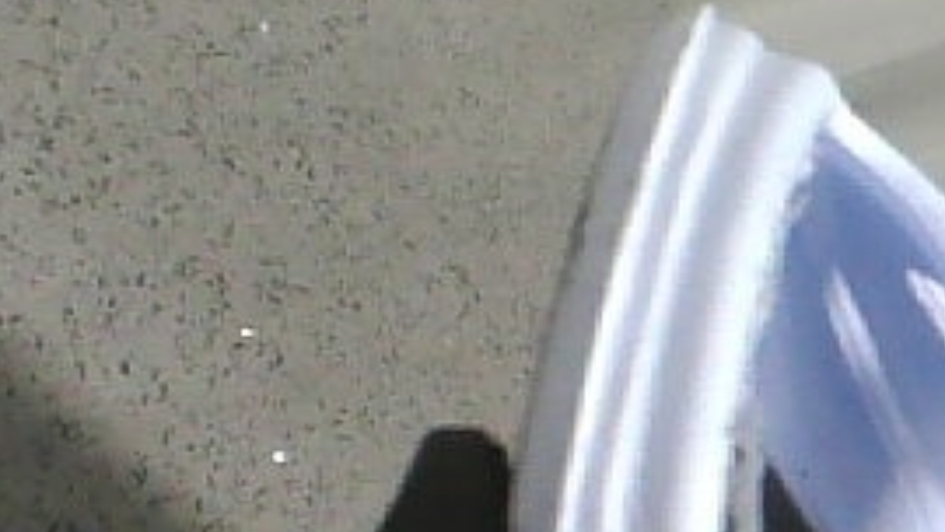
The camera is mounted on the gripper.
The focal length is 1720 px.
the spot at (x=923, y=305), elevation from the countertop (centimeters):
18.0
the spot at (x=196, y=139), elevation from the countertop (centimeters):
0.0
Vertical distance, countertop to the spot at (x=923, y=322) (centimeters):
17.9
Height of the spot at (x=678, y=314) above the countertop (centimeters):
17.9
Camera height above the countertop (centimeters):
21.3
